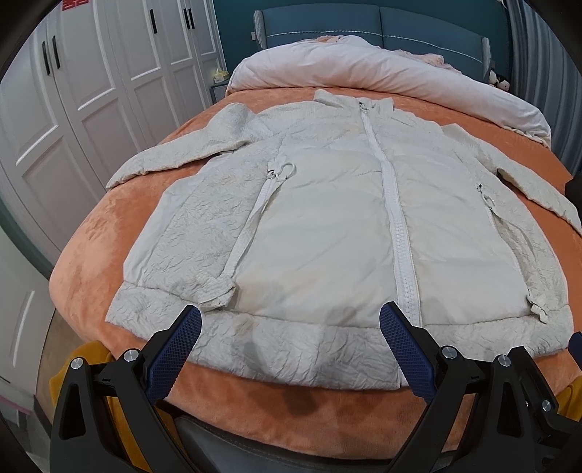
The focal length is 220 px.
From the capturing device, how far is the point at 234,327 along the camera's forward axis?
0.152 meters

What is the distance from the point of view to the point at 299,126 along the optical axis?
0.426 meters

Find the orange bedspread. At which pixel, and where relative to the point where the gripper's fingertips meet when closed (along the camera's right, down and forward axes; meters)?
(108, 233), offset (-0.325, -0.059, 0.176)

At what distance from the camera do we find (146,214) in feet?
1.072

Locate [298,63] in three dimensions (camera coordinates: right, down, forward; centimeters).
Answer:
(3.2, -79.7, 74.6)

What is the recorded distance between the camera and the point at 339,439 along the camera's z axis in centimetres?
12.2

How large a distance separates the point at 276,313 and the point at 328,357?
0.048 m

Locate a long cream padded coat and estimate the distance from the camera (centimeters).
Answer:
(327, 226), 21.0 centimeters

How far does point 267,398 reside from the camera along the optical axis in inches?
5.95

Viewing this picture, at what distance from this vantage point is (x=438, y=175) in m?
0.250

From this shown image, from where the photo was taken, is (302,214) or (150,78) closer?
(302,214)

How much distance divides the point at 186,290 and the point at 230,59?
2217 millimetres

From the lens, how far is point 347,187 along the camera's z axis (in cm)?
24.9

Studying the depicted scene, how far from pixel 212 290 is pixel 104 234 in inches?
12.34

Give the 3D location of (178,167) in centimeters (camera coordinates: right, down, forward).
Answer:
(-24.1, -16.8, 41.7)

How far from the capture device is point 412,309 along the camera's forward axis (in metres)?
0.151

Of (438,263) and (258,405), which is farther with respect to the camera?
(438,263)

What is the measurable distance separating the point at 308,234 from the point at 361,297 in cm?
7.7

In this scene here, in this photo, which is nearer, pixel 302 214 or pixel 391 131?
pixel 302 214
